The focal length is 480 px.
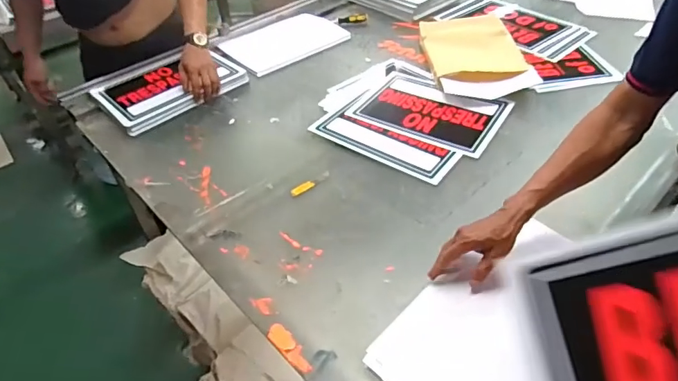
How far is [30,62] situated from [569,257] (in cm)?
166.1

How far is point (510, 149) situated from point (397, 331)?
506mm

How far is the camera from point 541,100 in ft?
3.801

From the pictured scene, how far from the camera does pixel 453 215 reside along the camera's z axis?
924 mm

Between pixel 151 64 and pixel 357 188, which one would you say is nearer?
pixel 357 188

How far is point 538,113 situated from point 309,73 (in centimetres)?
64.1

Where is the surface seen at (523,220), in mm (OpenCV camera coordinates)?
(287, 47, 729)

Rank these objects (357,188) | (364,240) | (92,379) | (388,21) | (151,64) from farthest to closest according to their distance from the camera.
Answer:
(92,379), (388,21), (151,64), (357,188), (364,240)

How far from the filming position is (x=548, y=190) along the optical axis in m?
0.729

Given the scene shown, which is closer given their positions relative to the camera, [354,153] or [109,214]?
[354,153]

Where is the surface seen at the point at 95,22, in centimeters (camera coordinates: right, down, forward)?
(-72.0, -50.0, 142.9)

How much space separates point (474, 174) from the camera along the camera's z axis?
0.988 meters

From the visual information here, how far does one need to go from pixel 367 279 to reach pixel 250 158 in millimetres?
430

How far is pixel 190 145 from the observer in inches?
45.91

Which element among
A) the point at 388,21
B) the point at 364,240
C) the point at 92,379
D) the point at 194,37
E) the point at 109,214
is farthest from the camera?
the point at 109,214

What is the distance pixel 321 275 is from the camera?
0.851m

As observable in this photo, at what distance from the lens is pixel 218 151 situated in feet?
3.700

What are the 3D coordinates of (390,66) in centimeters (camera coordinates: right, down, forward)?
(14.6, -35.0, 132.2)

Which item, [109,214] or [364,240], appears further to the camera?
[109,214]

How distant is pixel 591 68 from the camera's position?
1.269m

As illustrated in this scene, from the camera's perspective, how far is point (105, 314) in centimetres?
209.0

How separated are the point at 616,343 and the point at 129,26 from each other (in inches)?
58.86

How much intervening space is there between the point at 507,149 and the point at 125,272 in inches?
71.86
